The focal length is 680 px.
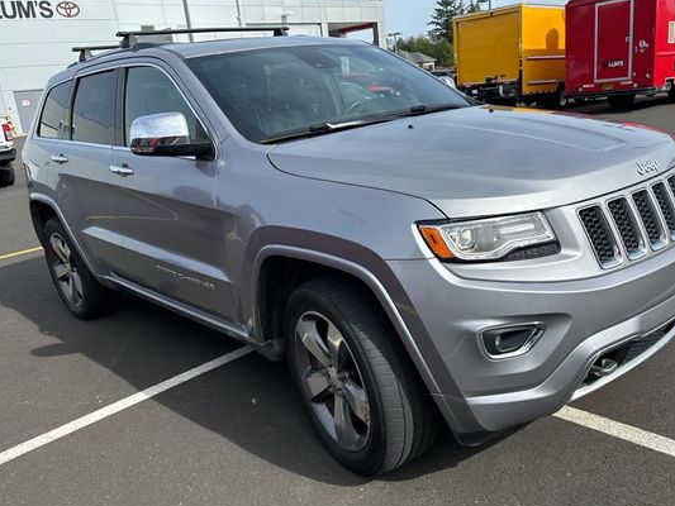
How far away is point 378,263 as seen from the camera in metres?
2.45

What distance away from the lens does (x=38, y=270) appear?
7.29 meters

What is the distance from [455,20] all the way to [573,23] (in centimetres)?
399

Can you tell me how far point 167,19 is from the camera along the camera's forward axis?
131 feet

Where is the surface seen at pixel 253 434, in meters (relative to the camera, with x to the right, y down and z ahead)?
(-0.41, 0.90, 3.40)

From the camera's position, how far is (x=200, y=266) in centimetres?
351

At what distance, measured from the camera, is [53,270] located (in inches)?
223

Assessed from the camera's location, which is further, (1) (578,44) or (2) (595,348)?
(1) (578,44)

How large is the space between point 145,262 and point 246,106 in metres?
1.22

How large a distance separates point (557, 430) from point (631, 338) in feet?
2.65

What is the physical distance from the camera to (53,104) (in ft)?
17.5

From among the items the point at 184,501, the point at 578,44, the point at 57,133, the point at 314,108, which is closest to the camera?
the point at 184,501

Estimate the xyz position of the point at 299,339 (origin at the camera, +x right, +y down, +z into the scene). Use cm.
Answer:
(-17, 39, 304)

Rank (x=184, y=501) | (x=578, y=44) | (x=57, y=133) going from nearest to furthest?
(x=184, y=501)
(x=57, y=133)
(x=578, y=44)

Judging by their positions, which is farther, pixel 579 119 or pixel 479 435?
pixel 579 119

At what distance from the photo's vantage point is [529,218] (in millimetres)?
2360

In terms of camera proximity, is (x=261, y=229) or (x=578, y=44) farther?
(x=578, y=44)

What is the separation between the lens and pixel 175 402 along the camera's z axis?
151 inches

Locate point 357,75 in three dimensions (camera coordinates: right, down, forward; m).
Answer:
(0.12, -1.01, 3.89)

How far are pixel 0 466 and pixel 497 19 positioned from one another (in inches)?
714

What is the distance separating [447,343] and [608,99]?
18.2 m

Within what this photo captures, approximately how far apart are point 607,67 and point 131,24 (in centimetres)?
2953

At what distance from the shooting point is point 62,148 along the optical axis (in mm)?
4914
